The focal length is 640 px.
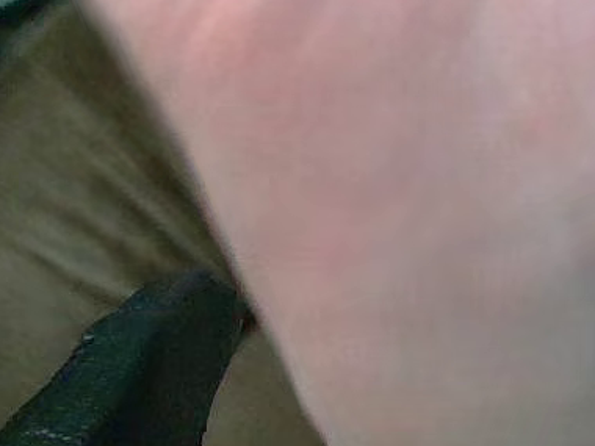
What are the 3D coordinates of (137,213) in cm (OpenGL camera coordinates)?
(-15.6, 0.8, -65.5)

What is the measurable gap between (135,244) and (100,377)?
0.599m

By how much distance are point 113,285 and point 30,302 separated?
7.6 centimetres

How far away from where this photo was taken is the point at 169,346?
7.8 cm

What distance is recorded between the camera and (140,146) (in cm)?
65.3

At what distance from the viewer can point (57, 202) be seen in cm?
62.3

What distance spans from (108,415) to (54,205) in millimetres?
593

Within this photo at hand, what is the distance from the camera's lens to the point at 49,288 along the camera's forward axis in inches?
23.71

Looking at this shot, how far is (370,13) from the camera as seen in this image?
0.278 meters

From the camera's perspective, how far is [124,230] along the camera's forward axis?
649 mm

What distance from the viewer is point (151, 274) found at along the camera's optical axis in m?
0.661

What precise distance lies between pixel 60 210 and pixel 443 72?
44.8 centimetres

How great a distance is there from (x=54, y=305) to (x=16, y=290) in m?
0.034

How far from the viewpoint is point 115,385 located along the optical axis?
69mm

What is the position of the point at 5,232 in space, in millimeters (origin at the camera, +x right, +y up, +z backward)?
(-255, -10, -598)

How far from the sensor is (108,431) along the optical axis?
0.065 metres

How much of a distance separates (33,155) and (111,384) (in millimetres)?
604

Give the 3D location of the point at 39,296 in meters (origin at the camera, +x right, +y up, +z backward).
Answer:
(-0.227, -0.067, -0.596)
